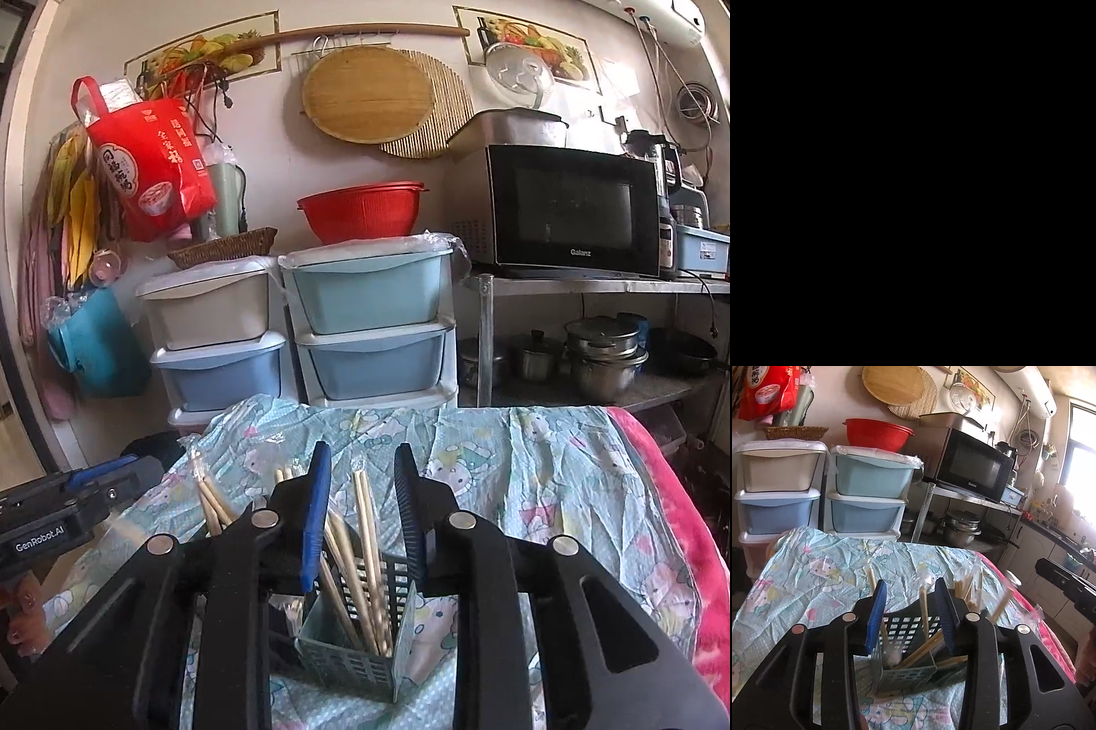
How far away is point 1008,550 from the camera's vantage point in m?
1.508

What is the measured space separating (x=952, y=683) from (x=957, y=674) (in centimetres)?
4.2

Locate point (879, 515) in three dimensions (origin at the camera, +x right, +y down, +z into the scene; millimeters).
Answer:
(-137, -128, 672)

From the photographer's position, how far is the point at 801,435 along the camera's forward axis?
0.394 metres

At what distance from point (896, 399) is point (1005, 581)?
99.6cm

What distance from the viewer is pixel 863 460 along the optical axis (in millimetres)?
487

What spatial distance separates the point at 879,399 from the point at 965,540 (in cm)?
94.7

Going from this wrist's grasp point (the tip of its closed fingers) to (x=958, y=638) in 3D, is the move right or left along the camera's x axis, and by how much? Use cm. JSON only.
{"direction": "right", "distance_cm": 2.5}

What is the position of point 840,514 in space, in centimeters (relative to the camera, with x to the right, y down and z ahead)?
(-27.8, -12.5, 60.2)

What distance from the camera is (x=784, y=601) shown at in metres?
0.263

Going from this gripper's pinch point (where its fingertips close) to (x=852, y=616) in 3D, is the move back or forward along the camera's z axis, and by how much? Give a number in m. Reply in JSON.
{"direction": "back", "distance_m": 0.054}

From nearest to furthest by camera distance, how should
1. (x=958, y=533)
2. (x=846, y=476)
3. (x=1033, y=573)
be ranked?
(x=846, y=476) < (x=958, y=533) < (x=1033, y=573)

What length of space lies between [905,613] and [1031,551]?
1572 millimetres

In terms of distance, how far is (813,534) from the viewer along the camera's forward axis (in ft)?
1.547

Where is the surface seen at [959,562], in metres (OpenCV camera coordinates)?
(0.160, 0.051, 0.598)

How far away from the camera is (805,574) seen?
34.5cm

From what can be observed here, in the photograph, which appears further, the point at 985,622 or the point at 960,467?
the point at 960,467

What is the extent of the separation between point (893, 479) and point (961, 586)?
526 millimetres

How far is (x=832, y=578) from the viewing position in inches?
14.55

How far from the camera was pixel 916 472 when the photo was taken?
68.6cm

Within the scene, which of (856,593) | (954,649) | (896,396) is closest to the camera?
(954,649)

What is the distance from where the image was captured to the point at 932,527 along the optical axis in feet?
3.653

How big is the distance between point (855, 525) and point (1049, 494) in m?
2.007

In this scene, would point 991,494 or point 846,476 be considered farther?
point 991,494

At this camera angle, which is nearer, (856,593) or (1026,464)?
(856,593)

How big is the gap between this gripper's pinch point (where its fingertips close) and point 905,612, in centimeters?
8.4

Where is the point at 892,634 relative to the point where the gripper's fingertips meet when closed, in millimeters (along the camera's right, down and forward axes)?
(-24, 89, 86)
